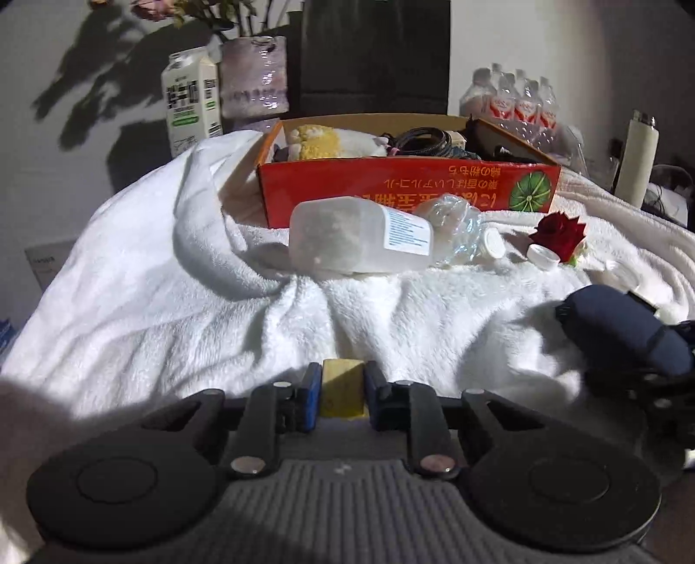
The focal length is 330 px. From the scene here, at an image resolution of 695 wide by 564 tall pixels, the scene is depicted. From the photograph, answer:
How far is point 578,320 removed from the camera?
0.526 ft

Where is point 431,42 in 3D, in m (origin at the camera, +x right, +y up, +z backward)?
(0.144, 0.414, -0.411)

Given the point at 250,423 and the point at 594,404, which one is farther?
the point at 594,404

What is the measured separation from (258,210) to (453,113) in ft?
1.658

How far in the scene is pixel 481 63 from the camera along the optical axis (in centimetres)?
51.0

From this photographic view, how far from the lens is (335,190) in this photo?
0.291 metres

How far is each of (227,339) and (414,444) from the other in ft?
0.423

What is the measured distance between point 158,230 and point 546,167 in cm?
41.3

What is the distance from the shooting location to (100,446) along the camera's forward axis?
53mm

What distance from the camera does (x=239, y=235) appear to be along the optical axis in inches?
11.44

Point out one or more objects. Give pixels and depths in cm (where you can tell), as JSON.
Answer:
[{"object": "red cardboard box", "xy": [408, 191], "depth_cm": 29.7}, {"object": "white flask", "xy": [638, 155]}, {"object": "white towel", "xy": [173, 304], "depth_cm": 21.9}, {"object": "small yellow block", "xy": [342, 388], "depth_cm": 12.4}]

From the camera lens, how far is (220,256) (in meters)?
0.237

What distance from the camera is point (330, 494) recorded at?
0.172 feet

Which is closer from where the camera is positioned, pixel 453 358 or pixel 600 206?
pixel 453 358

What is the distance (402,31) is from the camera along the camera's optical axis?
40.6 cm

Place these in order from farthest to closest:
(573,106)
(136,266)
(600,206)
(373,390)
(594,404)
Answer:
1. (573,106)
2. (600,206)
3. (136,266)
4. (594,404)
5. (373,390)

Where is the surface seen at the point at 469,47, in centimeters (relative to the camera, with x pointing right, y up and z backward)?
(25.4, 49.8, -49.2)

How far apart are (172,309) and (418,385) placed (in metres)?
0.190
